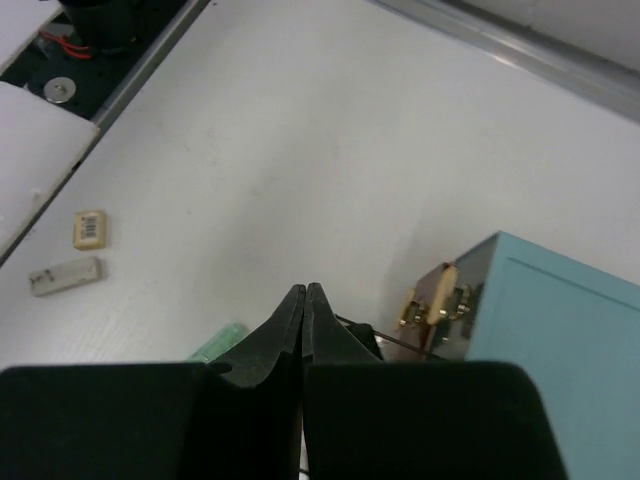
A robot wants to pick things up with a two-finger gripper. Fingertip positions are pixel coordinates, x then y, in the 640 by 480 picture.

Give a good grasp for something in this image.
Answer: [[66, 233], [117, 229]]

